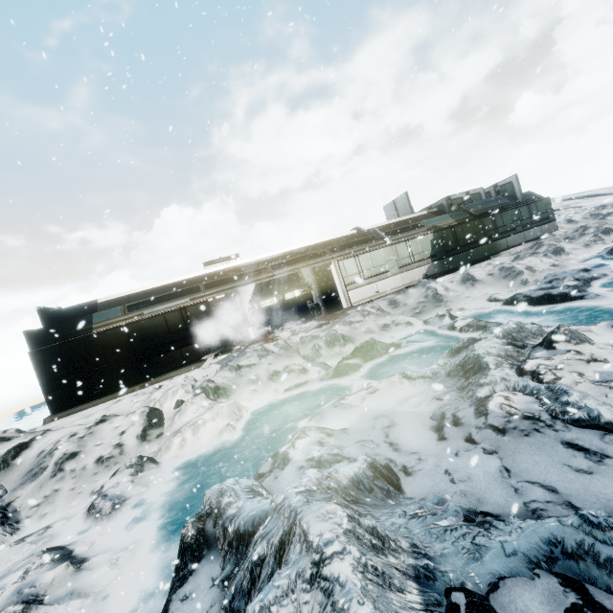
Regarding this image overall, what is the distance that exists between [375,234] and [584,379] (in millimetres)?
15549

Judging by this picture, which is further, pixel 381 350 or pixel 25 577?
pixel 381 350

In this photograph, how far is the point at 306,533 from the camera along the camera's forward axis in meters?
2.11

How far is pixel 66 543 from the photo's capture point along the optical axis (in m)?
5.12

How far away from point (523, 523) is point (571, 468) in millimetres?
1434

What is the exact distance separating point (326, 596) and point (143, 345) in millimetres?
14001

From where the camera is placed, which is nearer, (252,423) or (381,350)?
(252,423)

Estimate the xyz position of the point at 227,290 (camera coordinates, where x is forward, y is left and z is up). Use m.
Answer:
(15.29, 3.94, 0.79)

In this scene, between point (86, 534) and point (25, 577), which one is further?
point (86, 534)

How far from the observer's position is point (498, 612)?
1.81m

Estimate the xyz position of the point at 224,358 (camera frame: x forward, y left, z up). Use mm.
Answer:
(13445, 3592, -2290)

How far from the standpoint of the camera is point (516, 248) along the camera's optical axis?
21781mm

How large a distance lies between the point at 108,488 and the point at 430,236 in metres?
19.1

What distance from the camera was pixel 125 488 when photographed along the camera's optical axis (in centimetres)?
616

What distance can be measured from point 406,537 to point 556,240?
21110 millimetres

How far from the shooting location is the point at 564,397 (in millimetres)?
4074

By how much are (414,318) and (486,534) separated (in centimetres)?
1115

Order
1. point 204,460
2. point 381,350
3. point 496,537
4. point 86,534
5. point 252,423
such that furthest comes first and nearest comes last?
point 381,350
point 252,423
point 204,460
point 86,534
point 496,537

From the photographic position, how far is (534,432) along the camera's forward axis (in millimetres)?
3828

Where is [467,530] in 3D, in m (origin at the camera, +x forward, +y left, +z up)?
(2.65, -1.40, -1.93)

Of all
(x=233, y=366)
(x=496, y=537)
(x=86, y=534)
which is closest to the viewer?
(x=496, y=537)

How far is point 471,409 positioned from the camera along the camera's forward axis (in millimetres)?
4684

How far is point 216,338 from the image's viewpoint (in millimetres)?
14656
